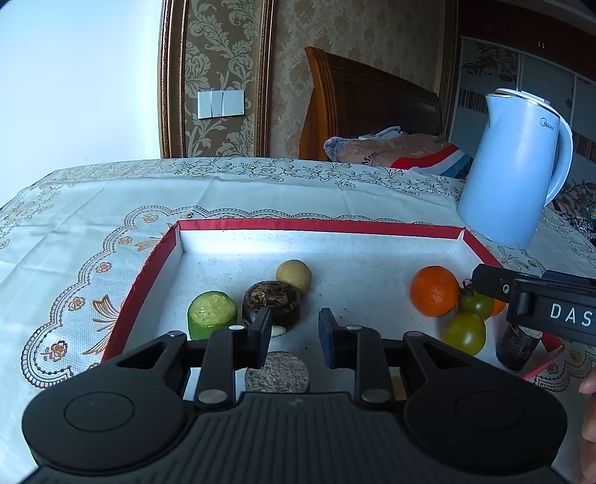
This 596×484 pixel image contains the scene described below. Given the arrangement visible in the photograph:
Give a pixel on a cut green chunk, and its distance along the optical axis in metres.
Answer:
(212,312), 0.163 metres

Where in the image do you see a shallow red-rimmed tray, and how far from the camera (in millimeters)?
(306,223), 263 millimeters

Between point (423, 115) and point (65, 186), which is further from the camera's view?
point (423, 115)

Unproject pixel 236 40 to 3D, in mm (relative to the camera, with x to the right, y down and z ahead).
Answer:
(-191, -677, 710)

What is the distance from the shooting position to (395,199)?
16.46 inches

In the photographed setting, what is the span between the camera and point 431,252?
28.6 cm

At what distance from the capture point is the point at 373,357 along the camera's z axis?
7.7 cm

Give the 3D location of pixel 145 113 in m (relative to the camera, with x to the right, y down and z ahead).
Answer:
(-0.435, -0.390, 0.657)

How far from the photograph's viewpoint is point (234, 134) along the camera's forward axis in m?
0.89

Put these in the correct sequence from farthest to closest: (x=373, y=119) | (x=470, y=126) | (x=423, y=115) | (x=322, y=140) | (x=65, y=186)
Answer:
(x=470, y=126) > (x=423, y=115) > (x=373, y=119) > (x=322, y=140) > (x=65, y=186)

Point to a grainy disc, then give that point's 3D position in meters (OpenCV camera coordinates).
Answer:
[278,372], at (-0.008, 0.061, 0.127)

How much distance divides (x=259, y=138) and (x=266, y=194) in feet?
2.22

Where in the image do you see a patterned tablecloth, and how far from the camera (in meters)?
(93, 223), 0.296 meters

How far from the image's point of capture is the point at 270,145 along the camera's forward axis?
1.09 metres

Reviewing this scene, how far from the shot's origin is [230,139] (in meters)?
0.89

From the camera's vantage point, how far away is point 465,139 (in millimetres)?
2888

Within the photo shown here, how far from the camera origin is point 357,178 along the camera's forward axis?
0.49 meters

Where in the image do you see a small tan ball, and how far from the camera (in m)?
(294, 275), 0.210 m

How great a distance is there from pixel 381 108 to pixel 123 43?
130.4 centimetres

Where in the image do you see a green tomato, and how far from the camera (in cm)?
[476,304], 17.7 cm

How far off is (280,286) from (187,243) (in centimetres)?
11.1

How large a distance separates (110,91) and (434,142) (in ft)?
5.65

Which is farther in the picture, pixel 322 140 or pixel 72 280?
pixel 322 140
